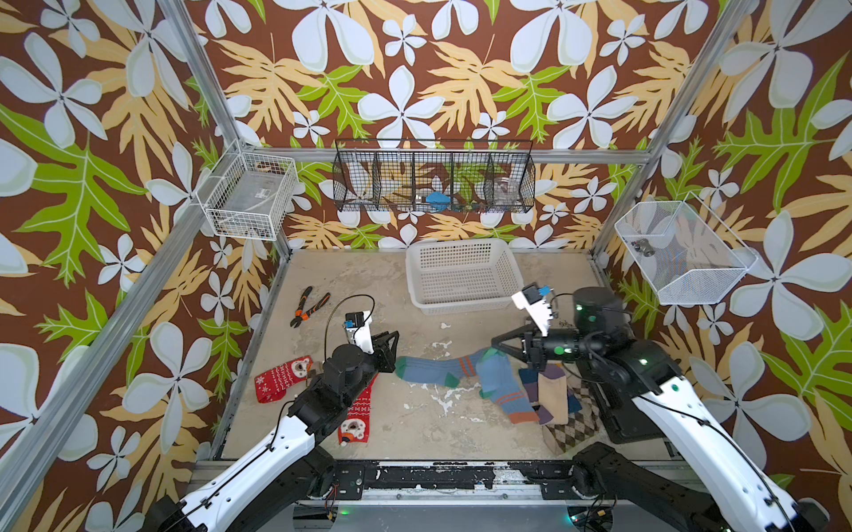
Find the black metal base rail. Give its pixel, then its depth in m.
(361, 481), 0.753 m
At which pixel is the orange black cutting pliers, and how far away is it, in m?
(301, 313), 1.043 m
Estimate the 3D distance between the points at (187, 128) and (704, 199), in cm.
122.4
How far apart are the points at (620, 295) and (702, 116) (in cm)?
56.4
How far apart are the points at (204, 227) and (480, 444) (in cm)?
87.5
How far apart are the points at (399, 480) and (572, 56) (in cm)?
108.2
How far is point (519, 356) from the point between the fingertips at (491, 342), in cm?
6.1
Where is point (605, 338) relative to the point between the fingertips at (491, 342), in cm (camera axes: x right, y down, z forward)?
14.5, -3.2, -14.1
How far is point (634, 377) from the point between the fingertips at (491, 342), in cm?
24.4
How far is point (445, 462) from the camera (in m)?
0.79
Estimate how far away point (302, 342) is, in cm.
98.9
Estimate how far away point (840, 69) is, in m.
0.52
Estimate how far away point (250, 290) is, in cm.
103.3
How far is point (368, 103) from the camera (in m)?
0.85
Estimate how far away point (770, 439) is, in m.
0.62
